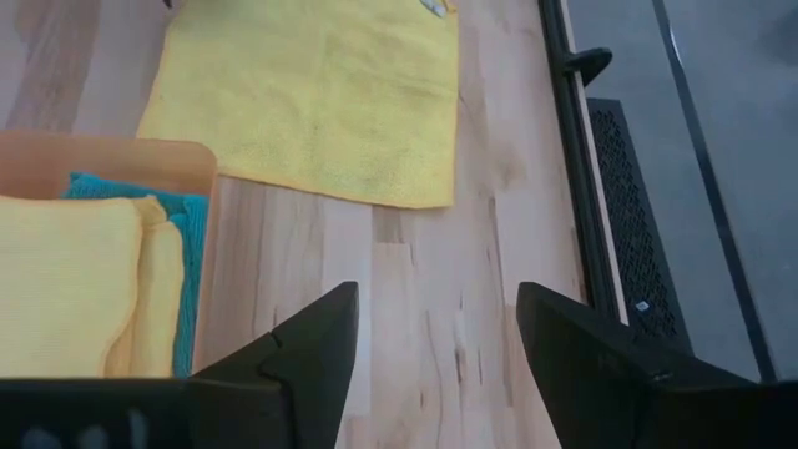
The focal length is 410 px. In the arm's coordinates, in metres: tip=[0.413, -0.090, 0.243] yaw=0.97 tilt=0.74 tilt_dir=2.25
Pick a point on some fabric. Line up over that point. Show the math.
Fabric: pixel (70, 241)
Where the gripper would land: (335, 346)
Gap right in the picture ≈ -0.196 m
Gap up in the picture ≈ 0.065 m
Picture right, in the arm's axes = (cos(yaw), sin(yaw)) = (cos(0.97), sin(0.97)) = (0.565, 0.825)
Picture up, in the arm's axes = (-sin(yaw), cos(yaw)) = (-0.825, 0.565)
Move = gap right × picture right + gap up × picture up = -0.196 × (0.565, 0.825) + 0.065 × (-0.825, 0.565) = (-0.164, -0.125) m
Goal = tip + move = (0.413, -0.090) + (-0.164, -0.125) = (0.249, -0.215) m
Distance to move = √((-0.164)² + (-0.125)²) = 0.206 m
Lined up before the move (within 0.02 m)? 0.206 ≥ 0.02, so no
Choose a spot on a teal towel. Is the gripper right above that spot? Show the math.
Teal towel: pixel (183, 206)
Where the gripper would land: (335, 346)
Gap right in the picture ≈ -0.127 m
Gap up in the picture ≈ 0.099 m
Picture right, in the arm's axes = (cos(yaw), sin(yaw)) = (cos(0.97), sin(0.97)) = (0.565, 0.825)
Picture up, in the arm's axes = (-sin(yaw), cos(yaw)) = (-0.825, 0.565)
Move = gap right × picture right + gap up × picture up = -0.127 × (0.565, 0.825) + 0.099 × (-0.825, 0.565) = (-0.153, -0.049) m
Goal = tip + move = (0.413, -0.090) + (-0.153, -0.049) = (0.260, -0.139) m
Distance to move = √((-0.153)² + (-0.049)²) = 0.161 m
Lined up (within 0.02 m)? 0.161 ≥ 0.02, so no
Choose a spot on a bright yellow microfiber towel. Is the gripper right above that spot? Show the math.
Bright yellow microfiber towel: pixel (306, 85)
Where the gripper would land: (335, 346)
Gap right in the picture ≈ -0.046 m
Gap up in the picture ≈ 0.252 m
Picture right, in the arm's axes = (cos(yaw), sin(yaw)) = (cos(0.97), sin(0.97)) = (0.565, 0.825)
Picture up, in the arm's axes = (-sin(yaw), cos(yaw)) = (-0.825, 0.565)
Move = gap right × picture right + gap up × picture up = -0.046 × (0.565, 0.825) + 0.252 × (-0.825, 0.565) = (-0.234, 0.104) m
Goal = tip + move = (0.413, -0.090) + (-0.234, 0.104) = (0.179, 0.014) m
Distance to move = √((-0.234)² + 0.104²) = 0.256 m
Lined up (within 0.02 m)? 0.256 ≥ 0.02, so no
